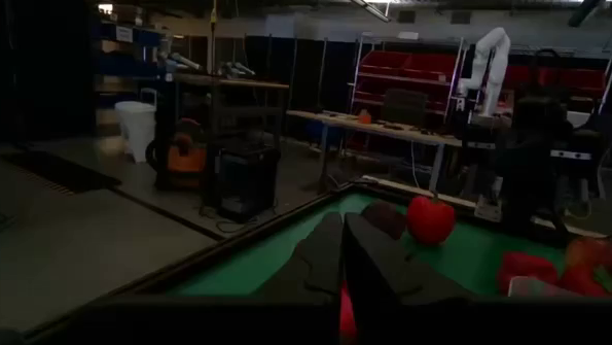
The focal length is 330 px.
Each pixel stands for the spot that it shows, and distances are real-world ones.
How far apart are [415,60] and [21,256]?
388.0cm

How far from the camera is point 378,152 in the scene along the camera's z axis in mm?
3679

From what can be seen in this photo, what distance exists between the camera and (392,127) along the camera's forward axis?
3076 millimetres

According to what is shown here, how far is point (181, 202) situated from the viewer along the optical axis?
2762mm

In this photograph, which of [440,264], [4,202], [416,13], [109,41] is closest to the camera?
[440,264]

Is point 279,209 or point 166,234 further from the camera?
point 279,209

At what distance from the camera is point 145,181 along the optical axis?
311.5cm

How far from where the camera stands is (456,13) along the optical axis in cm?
446.1

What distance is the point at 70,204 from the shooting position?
8.287ft

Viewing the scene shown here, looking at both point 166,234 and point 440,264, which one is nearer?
point 440,264

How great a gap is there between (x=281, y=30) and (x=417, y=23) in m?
1.95

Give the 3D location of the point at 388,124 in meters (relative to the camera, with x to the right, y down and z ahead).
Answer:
(0.808, -0.474, 3.243)

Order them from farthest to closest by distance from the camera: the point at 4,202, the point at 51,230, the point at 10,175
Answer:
the point at 10,175, the point at 4,202, the point at 51,230

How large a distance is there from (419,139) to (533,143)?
2.37m

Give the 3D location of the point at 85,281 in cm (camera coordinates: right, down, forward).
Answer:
(-111.7, 55.4, 171.1)

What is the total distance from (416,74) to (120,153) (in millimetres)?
3509

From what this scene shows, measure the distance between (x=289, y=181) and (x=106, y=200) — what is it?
1603 mm

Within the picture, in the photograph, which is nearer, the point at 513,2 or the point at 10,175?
the point at 10,175

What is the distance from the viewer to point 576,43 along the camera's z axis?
4.00m

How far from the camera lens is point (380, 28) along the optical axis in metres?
4.59

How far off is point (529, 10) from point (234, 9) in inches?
160.46

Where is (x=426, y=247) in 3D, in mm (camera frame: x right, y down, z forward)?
(208, 130, 568)

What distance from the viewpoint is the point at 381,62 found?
4039mm
